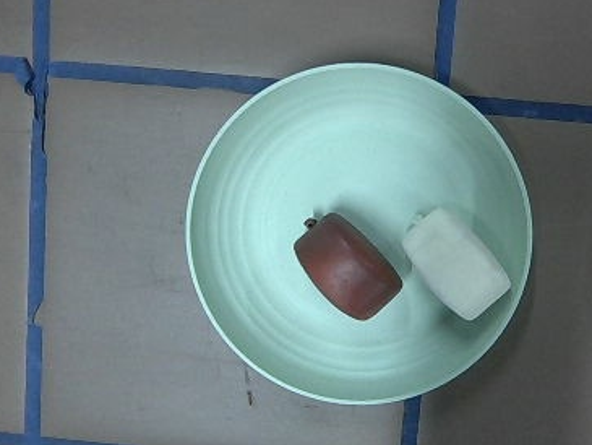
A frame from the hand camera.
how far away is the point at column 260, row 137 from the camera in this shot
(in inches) 17.6
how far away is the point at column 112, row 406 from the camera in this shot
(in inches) 19.7
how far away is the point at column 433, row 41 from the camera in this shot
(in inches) 17.1
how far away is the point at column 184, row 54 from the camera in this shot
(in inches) 18.1
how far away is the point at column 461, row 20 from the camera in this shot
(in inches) 17.0
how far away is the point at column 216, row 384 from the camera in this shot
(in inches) 19.2
